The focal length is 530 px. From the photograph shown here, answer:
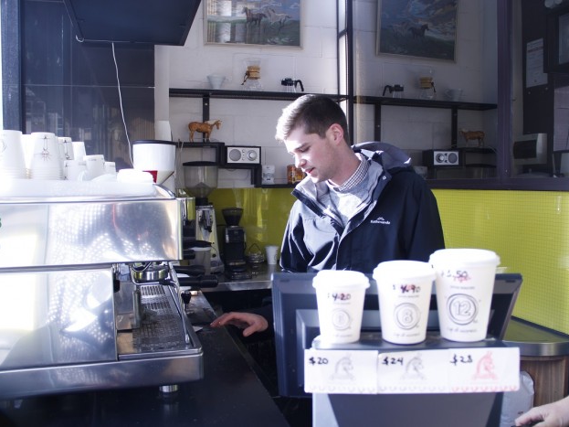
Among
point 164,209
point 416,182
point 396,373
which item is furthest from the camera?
point 416,182

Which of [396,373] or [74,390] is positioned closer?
[396,373]

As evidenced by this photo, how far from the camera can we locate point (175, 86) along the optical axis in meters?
3.97

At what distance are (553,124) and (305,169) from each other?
139 centimetres

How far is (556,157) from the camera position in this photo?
2.40 metres

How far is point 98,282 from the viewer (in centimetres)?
120

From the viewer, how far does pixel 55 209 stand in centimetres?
117

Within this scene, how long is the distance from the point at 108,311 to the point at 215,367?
44 centimetres

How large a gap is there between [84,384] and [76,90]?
2.23 m

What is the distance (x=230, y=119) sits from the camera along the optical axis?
4.08m

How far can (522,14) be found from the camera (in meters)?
2.64

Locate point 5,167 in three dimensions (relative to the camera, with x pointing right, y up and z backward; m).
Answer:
(-0.68, 0.11, -1.28)

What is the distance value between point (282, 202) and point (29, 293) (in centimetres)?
312

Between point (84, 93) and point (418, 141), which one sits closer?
point (84, 93)

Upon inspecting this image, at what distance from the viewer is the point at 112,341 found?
4.03 ft

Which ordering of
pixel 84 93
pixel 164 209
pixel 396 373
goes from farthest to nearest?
pixel 84 93, pixel 164 209, pixel 396 373

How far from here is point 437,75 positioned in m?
4.15

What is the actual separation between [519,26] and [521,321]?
1.41 metres

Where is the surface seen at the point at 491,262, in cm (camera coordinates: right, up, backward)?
(29, -7, -75)

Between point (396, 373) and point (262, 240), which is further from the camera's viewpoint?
point (262, 240)

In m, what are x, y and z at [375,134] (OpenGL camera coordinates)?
(0.72, 0.62, -4.20)

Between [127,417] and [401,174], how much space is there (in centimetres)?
122

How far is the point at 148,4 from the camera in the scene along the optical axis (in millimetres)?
2130
